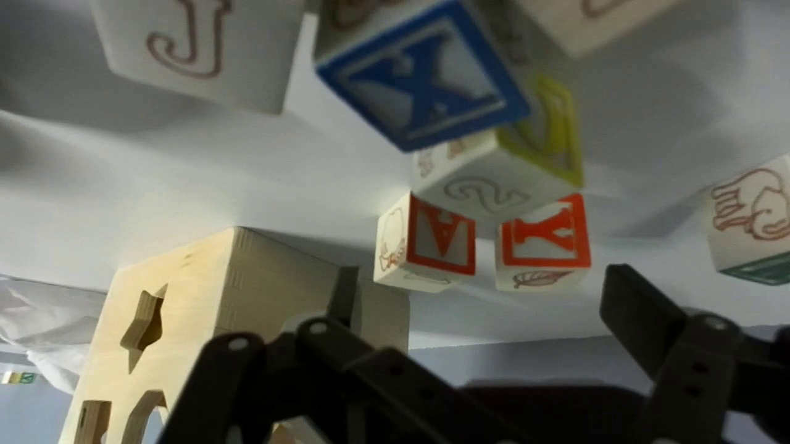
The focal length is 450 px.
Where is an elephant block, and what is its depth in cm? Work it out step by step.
Pixel: (747, 205)
Opposite edges: (747, 171), (747, 279)
Apparent span = 279 - 171 = 108 px
Actual span ≈ 3.6 cm
Depth = focal length · actual span / apparent span = 450 · 3.6 / 108 = 15.0 cm
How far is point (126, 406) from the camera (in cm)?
21.8
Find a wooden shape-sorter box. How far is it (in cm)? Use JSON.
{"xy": [234, 281], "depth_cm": 20.9}
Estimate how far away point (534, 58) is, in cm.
11.0
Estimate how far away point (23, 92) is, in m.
0.135
